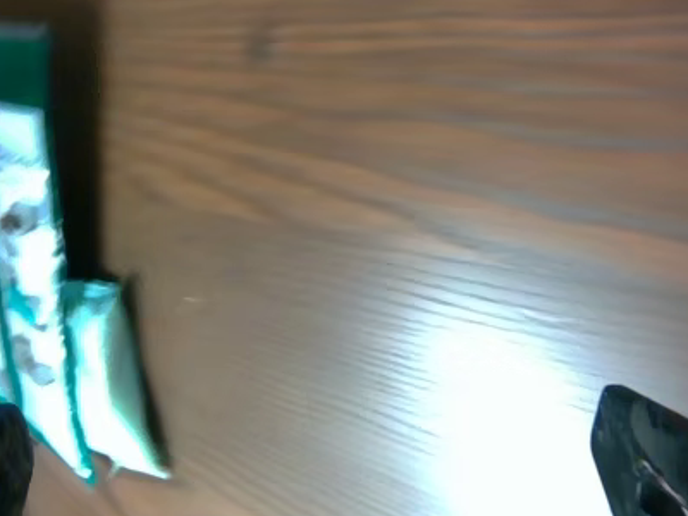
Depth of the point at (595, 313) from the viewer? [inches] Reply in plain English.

The camera is separated from the point at (595, 313) by 8.1 inches.

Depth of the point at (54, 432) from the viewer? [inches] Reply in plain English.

The camera is separated from the point at (54, 432) by 14.8 inches.

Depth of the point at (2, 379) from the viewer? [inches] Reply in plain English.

The camera is separated from the point at (2, 379) by 15.9 inches.

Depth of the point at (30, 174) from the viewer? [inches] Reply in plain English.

The camera is separated from the point at (30, 174) by 11.7 inches.

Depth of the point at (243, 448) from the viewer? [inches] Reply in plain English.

The camera is separated from the point at (243, 448) by 12.4 inches.

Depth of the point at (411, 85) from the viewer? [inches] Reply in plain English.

The camera is separated from the point at (411, 85) by 8.6 inches.

